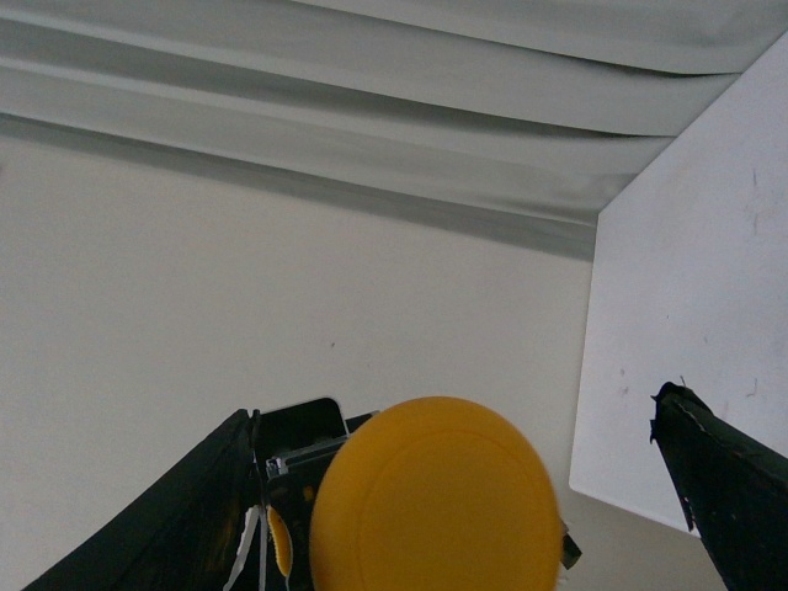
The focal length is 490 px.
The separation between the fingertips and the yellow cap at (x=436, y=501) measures 3 cm.
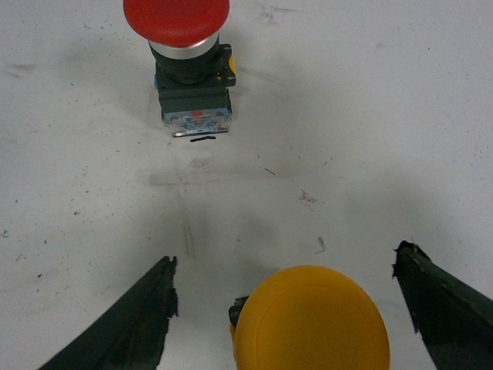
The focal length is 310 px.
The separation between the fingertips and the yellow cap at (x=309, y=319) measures 3 cm.
